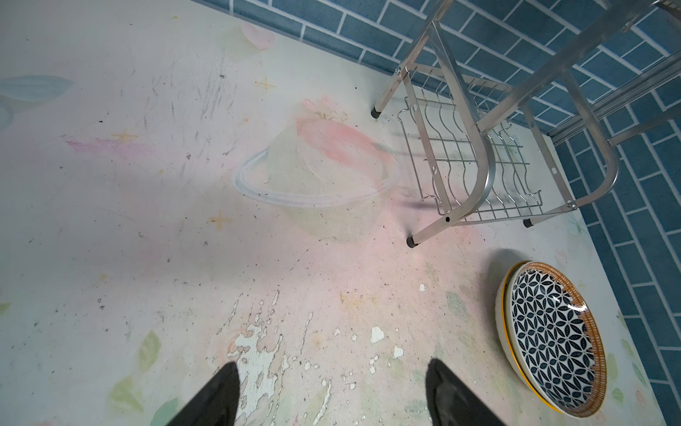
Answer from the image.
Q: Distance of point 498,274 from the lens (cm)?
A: 41.6 cm
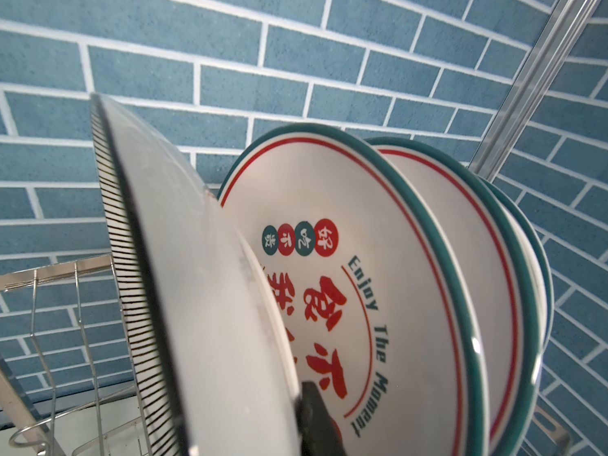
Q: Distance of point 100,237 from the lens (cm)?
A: 30.0 cm
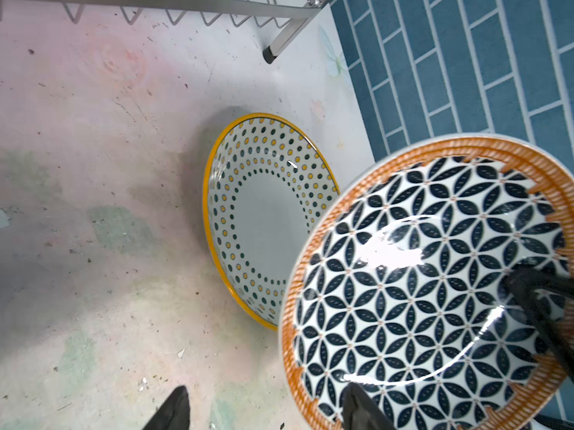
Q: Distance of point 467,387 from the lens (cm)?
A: 20.4 cm
